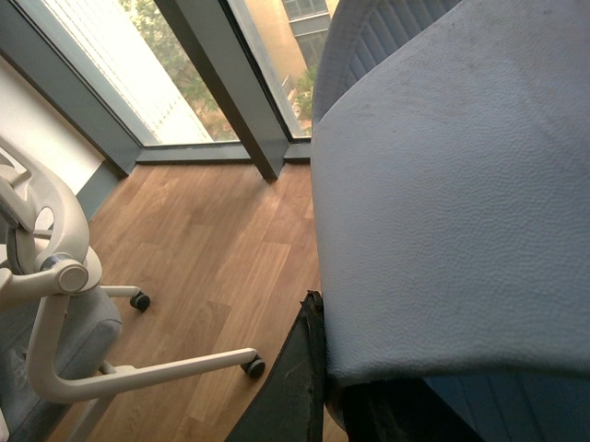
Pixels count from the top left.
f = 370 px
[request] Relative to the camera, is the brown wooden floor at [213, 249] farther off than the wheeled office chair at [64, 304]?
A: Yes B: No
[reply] A
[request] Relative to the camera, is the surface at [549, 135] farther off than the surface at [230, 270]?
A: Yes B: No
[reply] B
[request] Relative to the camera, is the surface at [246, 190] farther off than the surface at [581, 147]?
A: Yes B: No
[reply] A
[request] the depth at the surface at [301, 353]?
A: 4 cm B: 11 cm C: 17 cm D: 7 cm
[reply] D
